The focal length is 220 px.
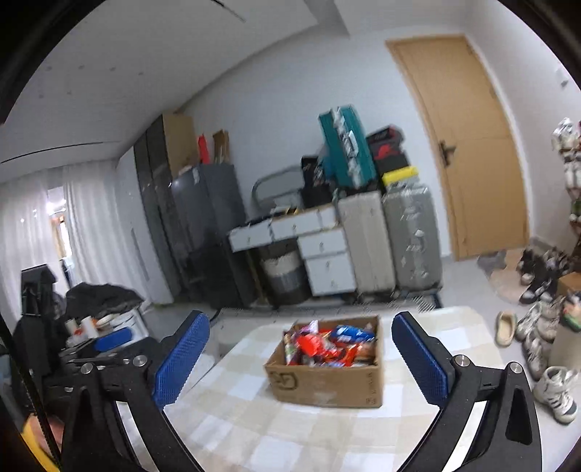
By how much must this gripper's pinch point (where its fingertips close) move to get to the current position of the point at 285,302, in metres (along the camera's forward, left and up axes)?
(1.733, 0.126, -0.396)

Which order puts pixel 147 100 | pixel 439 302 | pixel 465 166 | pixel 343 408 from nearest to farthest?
1. pixel 343 408
2. pixel 439 302
3. pixel 465 166
4. pixel 147 100

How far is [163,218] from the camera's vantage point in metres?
2.23

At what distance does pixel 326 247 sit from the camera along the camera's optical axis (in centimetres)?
159.1

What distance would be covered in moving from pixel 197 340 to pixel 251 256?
1928 mm

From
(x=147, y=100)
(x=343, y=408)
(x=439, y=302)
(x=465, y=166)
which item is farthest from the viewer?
(x=147, y=100)

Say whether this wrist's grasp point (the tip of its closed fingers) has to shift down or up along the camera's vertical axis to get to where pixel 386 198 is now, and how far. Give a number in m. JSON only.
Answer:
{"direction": "up", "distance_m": 0.381}

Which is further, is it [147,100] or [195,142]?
[195,142]

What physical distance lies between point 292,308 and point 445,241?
57.72 inches

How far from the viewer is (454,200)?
1559mm

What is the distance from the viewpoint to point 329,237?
155.9 cm

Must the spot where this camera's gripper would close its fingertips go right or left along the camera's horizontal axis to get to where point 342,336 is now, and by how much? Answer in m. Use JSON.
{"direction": "right", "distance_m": 0.074}

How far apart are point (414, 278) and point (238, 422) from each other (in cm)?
140.0

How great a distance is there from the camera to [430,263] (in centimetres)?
130.7

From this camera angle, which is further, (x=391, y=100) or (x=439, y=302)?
(x=391, y=100)

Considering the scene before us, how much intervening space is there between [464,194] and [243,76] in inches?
101.57

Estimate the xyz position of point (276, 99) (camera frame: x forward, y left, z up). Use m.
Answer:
(1.854, 0.240, 1.536)

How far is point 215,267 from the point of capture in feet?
6.69

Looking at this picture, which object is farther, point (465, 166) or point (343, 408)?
point (465, 166)

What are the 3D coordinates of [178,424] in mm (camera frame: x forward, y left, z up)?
(302, 253, -358)

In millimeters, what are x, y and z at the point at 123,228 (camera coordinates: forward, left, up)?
(2577, 2685, 347)

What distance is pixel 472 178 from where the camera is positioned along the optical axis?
1.44 m

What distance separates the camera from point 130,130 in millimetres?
1935

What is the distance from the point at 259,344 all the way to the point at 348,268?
3.617 feet

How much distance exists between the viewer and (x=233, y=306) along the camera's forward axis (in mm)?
2087

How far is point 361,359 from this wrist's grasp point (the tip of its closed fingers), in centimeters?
27.0

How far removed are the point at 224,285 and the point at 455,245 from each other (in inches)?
86.46
